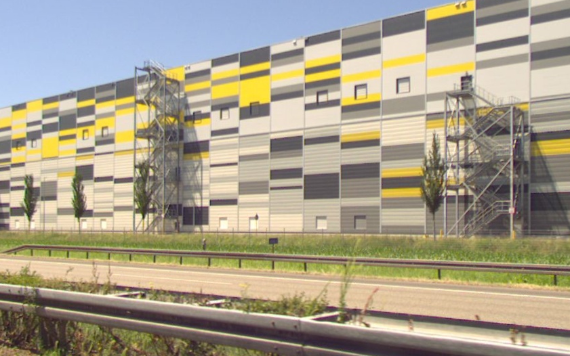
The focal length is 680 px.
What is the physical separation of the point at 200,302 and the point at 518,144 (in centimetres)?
7013

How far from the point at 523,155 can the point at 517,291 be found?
196 feet

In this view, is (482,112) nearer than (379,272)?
No

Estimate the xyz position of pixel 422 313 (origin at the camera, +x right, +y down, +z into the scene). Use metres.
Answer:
(2.60, 2.50, 12.80)

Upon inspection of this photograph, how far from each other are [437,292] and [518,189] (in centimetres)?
6196

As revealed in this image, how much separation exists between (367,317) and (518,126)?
71.2m

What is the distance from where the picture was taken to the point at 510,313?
44.1 ft

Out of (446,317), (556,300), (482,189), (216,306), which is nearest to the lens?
(446,317)

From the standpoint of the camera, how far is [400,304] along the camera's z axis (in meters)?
14.9

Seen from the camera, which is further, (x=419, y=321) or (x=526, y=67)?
(x=526, y=67)

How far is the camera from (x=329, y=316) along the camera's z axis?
1176 centimetres

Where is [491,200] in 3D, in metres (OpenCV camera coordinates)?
(23.81, 2.63, 79.14)

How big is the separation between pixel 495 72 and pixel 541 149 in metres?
10.7

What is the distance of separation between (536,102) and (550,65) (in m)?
4.15

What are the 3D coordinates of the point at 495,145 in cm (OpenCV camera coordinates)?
(2430, -361, 7951)

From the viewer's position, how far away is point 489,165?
76.3 meters

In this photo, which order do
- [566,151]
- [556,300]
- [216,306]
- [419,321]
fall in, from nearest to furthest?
[419,321] < [216,306] < [556,300] < [566,151]

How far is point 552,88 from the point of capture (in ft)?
250

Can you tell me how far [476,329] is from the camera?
1042 centimetres

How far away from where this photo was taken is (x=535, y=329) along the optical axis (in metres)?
10.7

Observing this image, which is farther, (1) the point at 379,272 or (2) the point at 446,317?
(1) the point at 379,272

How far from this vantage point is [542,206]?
75.6 meters

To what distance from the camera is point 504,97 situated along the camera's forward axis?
3128 inches
